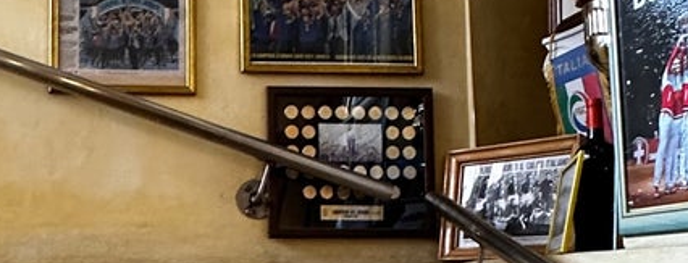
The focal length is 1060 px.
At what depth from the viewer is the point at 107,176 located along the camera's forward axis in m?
2.03

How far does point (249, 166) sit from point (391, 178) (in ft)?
0.93

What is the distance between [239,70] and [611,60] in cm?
83

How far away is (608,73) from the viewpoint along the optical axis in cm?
171

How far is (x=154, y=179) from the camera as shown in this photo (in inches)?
80.6

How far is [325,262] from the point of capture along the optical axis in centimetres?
208

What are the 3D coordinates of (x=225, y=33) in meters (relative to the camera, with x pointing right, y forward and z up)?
(-0.24, 2.12, 0.20)

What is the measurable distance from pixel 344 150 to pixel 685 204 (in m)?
0.86

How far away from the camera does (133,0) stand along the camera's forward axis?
2084mm

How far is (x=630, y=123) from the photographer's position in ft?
4.82

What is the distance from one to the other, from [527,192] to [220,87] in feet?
2.06

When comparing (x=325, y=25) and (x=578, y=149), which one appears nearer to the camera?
(x=578, y=149)

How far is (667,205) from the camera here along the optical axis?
4.56 feet

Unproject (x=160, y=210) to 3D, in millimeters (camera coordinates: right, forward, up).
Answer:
(-354, 2040, -153)

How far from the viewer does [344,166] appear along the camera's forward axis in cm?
210

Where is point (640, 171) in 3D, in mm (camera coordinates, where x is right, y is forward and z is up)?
(392, 1443, -54)

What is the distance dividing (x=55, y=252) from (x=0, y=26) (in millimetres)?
456

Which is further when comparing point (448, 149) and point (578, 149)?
point (448, 149)

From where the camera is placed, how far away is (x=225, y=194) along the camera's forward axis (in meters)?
2.07

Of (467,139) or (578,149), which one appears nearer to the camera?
(578,149)

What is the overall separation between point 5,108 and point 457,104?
90cm
